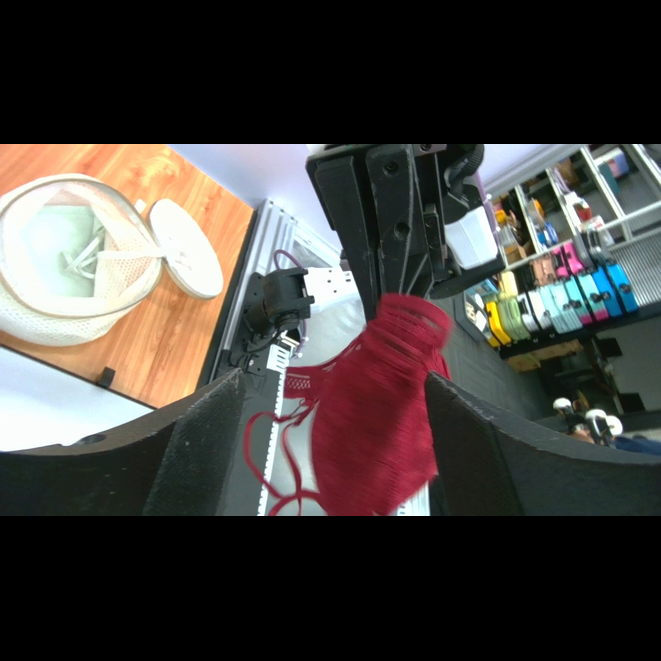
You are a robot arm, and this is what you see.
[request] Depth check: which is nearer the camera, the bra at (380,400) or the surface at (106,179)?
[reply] bra at (380,400)
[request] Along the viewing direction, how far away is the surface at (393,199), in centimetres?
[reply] 18.0
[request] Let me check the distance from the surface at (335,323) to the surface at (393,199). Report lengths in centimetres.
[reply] 61.3
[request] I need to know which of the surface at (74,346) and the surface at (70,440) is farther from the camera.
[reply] surface at (74,346)
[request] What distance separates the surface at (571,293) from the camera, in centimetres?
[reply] 340.6
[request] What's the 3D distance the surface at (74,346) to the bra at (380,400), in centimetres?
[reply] 42.2
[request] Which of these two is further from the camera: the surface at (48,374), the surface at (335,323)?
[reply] surface at (335,323)
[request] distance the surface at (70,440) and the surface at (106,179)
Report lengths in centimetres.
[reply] 39.5
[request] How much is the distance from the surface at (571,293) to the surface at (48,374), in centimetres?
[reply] 412.1
